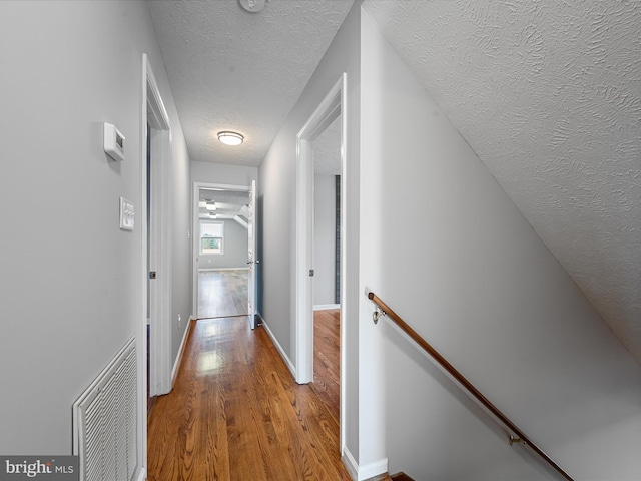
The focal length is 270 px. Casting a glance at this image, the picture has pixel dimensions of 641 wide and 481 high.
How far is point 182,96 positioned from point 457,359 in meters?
2.95

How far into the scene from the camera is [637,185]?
1169 mm

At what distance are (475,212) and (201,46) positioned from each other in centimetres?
204

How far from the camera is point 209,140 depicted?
3.37m

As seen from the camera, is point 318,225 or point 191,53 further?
point 318,225

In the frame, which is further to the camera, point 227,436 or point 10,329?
point 227,436

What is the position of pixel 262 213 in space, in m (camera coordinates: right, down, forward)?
(-0.87, -0.40, 4.04)

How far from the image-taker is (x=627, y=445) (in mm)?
2082

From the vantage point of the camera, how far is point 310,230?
2.34 m

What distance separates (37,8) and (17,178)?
1.27 ft

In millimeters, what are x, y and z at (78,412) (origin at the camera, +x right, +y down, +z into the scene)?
(-652, 463, 723)

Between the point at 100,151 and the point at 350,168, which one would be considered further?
the point at 350,168

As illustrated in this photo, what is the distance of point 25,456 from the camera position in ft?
1.78

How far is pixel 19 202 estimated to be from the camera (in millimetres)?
532

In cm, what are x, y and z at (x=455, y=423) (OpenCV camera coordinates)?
(80, 109, 160)

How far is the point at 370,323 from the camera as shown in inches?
54.5

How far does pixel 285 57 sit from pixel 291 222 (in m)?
1.29

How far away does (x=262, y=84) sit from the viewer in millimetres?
2197

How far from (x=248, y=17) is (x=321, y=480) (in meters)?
2.54

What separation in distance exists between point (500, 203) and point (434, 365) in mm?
1069

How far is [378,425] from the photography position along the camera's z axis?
4.57 ft

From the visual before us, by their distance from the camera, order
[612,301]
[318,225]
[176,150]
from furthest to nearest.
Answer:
1. [318,225]
2. [176,150]
3. [612,301]

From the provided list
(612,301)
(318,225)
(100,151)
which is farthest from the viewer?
(318,225)
